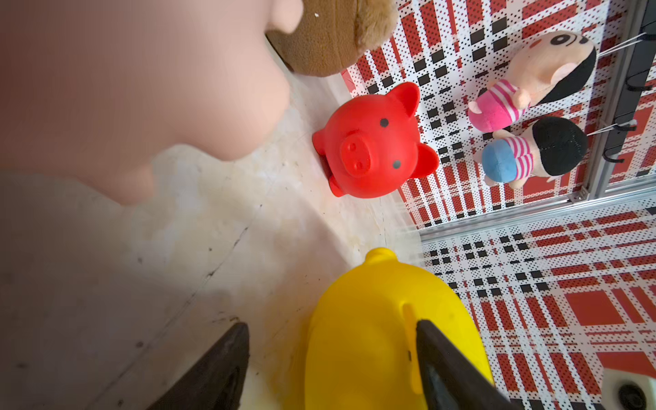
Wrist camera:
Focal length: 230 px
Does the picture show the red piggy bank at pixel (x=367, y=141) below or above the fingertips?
above

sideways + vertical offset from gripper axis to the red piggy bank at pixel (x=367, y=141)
right by 3.3 cm, up by 4.1 cm

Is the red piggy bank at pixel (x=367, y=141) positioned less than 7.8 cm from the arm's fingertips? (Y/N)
N

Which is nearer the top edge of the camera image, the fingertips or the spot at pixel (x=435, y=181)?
the spot at pixel (x=435, y=181)

